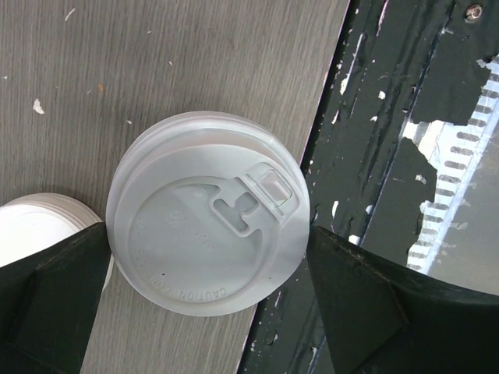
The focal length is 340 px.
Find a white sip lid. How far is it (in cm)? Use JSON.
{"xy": [207, 209], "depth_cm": 12.4}
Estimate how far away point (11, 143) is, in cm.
23.9
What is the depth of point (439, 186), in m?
0.257
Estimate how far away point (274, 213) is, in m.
0.125
